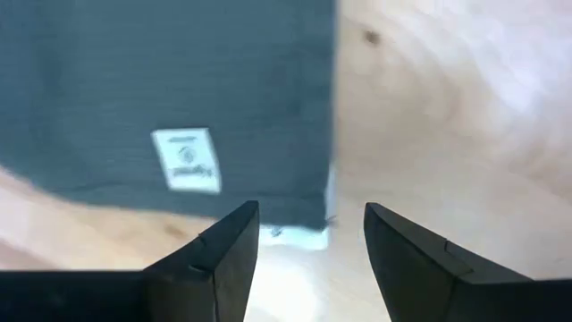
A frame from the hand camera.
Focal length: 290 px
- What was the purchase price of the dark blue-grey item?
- The photo cannot show that.
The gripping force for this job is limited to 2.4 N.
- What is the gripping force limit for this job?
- 2.4 N.
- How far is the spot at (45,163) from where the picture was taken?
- That's 14.2 cm.
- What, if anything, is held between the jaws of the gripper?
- Nothing.
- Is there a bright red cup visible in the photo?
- No.
